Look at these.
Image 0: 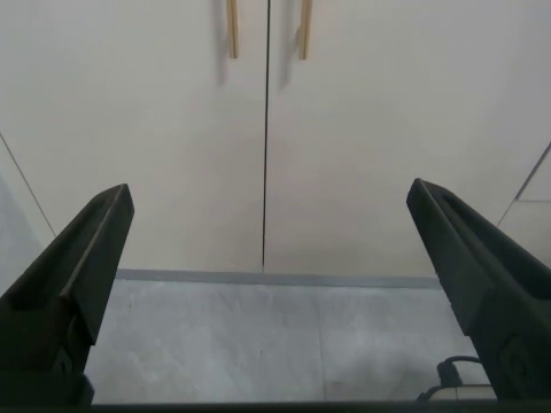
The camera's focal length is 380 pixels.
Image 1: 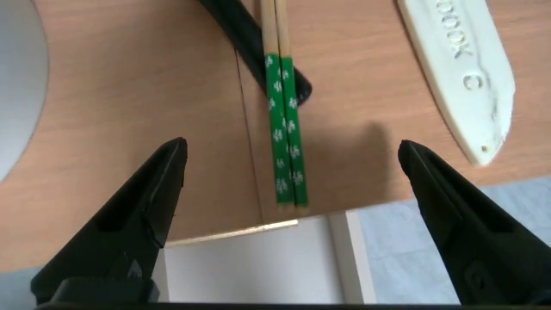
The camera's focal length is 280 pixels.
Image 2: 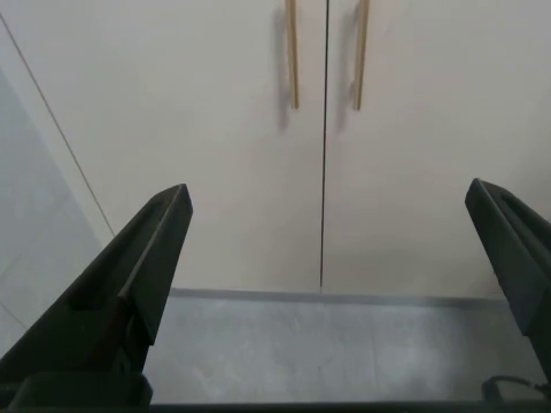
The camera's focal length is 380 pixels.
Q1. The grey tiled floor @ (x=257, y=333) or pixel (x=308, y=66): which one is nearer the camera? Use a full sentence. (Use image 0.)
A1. Between the grey tiled floor @ (x=257, y=333) and pixel (x=308, y=66), the one that comes first in depth is pixel (x=308, y=66).

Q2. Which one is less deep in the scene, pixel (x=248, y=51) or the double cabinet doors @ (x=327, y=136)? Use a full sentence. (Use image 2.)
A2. Comparing pixel (x=248, y=51) and the double cabinet doors @ (x=327, y=136), the smaller distance from the camera belongs to pixel (x=248, y=51).

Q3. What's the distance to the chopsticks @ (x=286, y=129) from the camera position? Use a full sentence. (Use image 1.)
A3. The scene depth at the chopsticks @ (x=286, y=129) is 144 mm.

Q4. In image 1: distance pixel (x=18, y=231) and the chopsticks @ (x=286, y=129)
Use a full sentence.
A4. The direct distance between pixel (x=18, y=231) and the chopsticks @ (x=286, y=129) works out to 138 mm.

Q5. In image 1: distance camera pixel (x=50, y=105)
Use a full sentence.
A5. The picture puts pixel (x=50, y=105) at a depth of 148 mm.

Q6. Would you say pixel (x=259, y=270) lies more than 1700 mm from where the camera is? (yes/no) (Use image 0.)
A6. No

